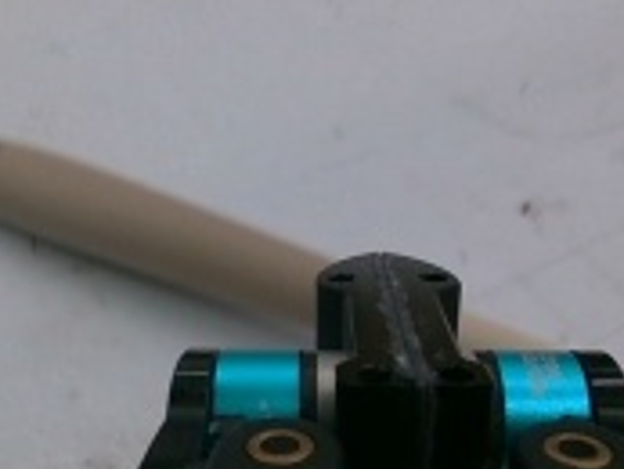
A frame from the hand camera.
Question: Could you tell me how far apart pixel (x=376, y=1) and pixel (x=229, y=308) really are?
Answer: 6.0 in

Question: Compute the depth of pixel (x=376, y=1) in camera coordinates.
Answer: 11.2 in

Question: depth from camera for pixel (x=106, y=463)
Answer: 5.7 in

Question: How long would a straight line from pixel (x=138, y=268) to pixel (x=564, y=66) be?
Answer: 6.3 in

Question: Compute the depth of pixel (x=564, y=66) in camera coordinates.
Answer: 10.3 in

Question: Determine whether pixel (x=229, y=308) is positioned at a distance of less than 3 in from the camera. Reply YES or NO.
Answer: NO

